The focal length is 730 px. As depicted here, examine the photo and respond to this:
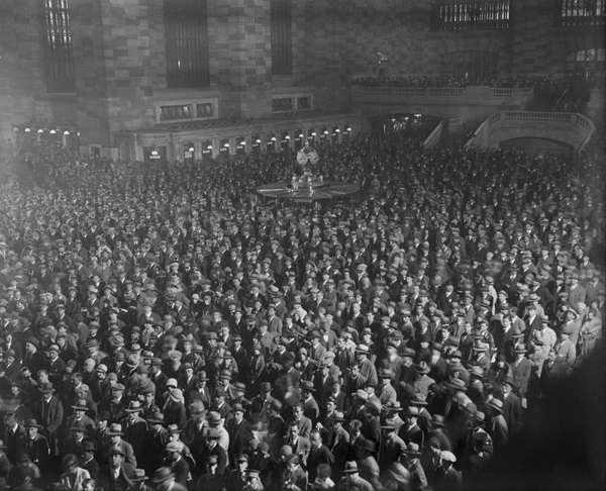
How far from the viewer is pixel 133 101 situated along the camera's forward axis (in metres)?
34.6

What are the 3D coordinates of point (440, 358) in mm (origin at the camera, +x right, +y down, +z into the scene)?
(1957, 1599, 10383)

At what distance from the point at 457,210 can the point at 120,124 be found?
65.6 ft

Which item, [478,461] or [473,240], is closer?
[478,461]

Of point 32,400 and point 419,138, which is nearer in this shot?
point 32,400

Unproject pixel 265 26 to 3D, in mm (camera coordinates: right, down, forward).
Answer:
(-2108, -12173, 40719)

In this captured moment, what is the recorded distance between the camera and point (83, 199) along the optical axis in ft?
70.3

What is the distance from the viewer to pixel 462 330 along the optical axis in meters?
11.5

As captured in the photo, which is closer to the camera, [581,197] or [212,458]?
[212,458]

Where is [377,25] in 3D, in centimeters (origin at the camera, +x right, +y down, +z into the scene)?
(439, -1299, 4325)

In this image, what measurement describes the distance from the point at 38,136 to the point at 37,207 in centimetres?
1944

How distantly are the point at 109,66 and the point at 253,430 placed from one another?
2787cm

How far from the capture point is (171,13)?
39344 millimetres

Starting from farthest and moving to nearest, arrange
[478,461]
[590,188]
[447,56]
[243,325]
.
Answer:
[447,56] > [590,188] > [243,325] > [478,461]

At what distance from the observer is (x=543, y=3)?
137ft

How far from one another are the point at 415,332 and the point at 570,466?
138 inches

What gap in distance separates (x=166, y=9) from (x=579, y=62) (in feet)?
76.5

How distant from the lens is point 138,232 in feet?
60.9

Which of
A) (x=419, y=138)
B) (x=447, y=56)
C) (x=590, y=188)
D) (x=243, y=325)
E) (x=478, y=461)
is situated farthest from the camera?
(x=447, y=56)

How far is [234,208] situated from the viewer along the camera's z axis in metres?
21.0

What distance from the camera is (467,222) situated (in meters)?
18.2

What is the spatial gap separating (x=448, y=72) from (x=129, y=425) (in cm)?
4267

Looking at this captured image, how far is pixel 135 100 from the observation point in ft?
114
